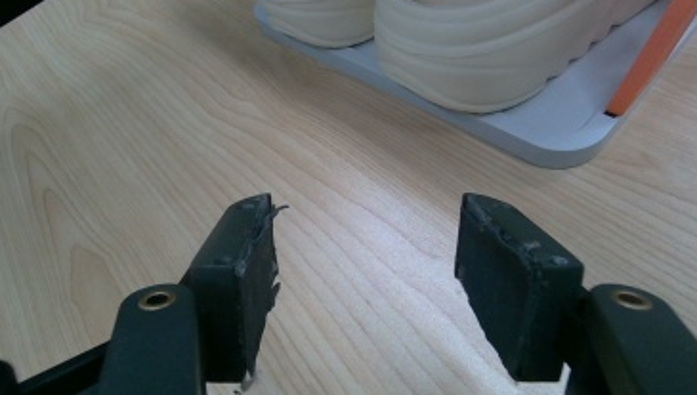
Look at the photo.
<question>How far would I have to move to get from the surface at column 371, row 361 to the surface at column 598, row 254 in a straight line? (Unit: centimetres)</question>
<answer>It's about 9.9 centimeters.</answer>
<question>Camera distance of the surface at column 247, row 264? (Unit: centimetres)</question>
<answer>7.3 centimeters.</answer>
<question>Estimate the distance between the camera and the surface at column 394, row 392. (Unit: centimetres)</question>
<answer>The depth is 15.3 centimeters.</answer>
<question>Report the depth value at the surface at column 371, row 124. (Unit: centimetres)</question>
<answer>I'd say 22.7 centimeters.</answer>
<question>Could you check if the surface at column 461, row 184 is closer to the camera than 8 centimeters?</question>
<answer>no</answer>
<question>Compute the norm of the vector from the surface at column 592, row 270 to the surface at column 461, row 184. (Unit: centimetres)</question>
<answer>I get 6.3 centimeters.</answer>
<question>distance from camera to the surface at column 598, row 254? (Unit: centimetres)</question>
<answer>I'd estimate 16.5 centimeters.</answer>
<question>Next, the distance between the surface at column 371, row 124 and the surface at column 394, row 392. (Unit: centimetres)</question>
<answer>Close to 13.4 centimeters.</answer>
